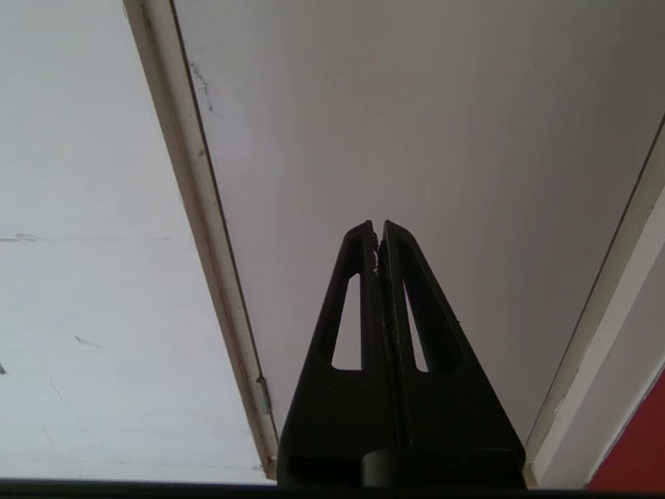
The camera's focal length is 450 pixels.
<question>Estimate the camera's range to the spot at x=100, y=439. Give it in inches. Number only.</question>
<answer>37.1</answer>
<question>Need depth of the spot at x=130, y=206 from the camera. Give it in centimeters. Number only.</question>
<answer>56.2</answer>
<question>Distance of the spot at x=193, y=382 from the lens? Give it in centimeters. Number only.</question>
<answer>78.8</answer>
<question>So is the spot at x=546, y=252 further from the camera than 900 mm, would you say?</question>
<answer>No.</answer>
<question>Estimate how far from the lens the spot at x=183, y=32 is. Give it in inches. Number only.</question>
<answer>18.1</answer>
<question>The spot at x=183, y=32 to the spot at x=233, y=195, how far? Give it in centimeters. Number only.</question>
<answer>19.2</answer>
